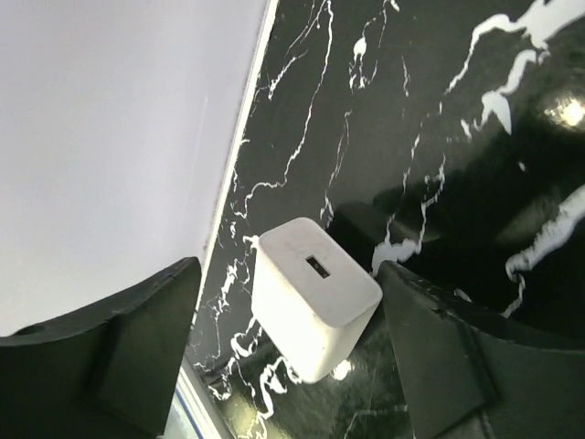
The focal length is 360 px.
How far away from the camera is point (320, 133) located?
0.166 meters

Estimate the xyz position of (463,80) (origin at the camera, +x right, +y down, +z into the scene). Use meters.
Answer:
(0.055, -0.046, 0.114)

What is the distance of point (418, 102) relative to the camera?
0.128 metres

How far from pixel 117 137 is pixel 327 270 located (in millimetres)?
158

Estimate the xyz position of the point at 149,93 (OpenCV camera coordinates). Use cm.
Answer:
(-8.5, -7.6, 20.9)

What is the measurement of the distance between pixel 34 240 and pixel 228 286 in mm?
135

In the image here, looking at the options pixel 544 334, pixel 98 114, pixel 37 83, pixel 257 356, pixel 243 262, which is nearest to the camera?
pixel 544 334

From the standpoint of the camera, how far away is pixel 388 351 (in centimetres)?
16.8

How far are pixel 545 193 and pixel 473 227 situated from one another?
2.5 centimetres

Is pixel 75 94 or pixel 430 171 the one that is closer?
pixel 430 171

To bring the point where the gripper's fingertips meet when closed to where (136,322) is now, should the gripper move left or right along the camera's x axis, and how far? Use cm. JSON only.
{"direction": "left", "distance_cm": 3.8}

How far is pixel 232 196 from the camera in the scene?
0.236 m

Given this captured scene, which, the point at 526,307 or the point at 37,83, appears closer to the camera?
the point at 526,307

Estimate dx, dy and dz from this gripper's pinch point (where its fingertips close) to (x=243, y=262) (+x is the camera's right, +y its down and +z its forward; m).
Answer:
(-0.033, 0.009, 0.099)

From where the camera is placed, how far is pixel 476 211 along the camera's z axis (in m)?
0.122

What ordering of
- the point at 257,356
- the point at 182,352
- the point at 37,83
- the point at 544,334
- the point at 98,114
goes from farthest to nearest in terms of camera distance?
the point at 257,356 → the point at 98,114 → the point at 37,83 → the point at 182,352 → the point at 544,334

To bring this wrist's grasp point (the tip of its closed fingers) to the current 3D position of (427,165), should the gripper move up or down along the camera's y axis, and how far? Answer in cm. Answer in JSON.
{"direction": "up", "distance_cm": 4.0}

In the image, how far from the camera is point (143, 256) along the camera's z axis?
12.36 inches

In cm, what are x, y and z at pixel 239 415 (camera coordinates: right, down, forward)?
(-5.1, 17.8, 32.7)

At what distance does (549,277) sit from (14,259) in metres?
0.298

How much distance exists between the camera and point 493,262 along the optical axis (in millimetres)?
122

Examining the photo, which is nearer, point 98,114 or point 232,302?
point 98,114

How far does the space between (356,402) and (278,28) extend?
198 mm

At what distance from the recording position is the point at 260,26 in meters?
0.177

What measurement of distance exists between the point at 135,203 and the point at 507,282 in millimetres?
242

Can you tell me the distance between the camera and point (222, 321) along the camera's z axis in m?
0.300

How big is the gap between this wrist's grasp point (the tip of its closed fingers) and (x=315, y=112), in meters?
0.073
